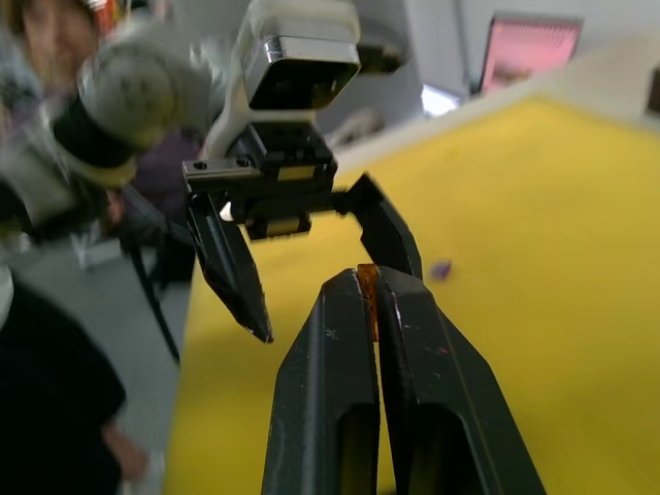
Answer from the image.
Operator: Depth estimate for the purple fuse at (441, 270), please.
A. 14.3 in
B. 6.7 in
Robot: A.
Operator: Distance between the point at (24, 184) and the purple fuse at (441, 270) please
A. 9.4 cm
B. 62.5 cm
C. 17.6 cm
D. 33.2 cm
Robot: D.
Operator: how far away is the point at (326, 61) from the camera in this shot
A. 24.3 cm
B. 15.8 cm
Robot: B.
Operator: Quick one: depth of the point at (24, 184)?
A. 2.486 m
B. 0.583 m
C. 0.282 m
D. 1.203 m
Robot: C.
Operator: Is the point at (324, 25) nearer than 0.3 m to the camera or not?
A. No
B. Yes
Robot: B.
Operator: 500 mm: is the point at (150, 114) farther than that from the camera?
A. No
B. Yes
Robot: A.
